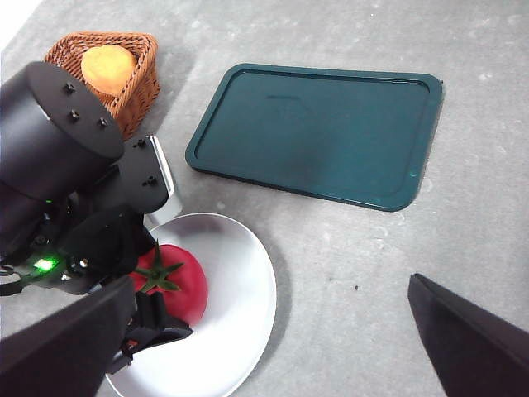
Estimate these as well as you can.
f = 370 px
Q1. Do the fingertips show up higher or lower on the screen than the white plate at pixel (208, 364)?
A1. In the shot, the fingertips appear higher than the white plate at pixel (208, 364).

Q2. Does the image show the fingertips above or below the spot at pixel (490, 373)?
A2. In the image, the fingertips are above the spot at pixel (490, 373).

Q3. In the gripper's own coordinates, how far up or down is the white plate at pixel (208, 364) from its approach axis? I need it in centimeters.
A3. The gripper's vertical error to the white plate at pixel (208, 364), expressed in its own frame, is 18.6 cm down.

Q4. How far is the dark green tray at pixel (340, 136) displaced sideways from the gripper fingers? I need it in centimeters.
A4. 7.4 cm to the right to line up with the dark green tray at pixel (340, 136).

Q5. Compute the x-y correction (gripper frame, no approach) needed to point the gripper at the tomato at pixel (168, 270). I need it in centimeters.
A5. To line the gripper up with the tomato at pixel (168, 270) in its own frame, it should move 8.5 cm to the left and 9.4 cm down.

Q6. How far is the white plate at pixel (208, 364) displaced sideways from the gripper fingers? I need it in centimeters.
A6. 5.6 cm to the left to line up with the white plate at pixel (208, 364).

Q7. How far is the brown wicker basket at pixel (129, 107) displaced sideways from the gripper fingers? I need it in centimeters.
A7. 17.8 cm to the left to line up with the brown wicker basket at pixel (129, 107).

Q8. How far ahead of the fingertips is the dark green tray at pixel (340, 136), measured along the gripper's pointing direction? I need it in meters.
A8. 0.291 m forward.

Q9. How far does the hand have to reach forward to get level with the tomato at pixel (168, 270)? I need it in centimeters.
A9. Roughly 15.9 cm ahead of the tips.

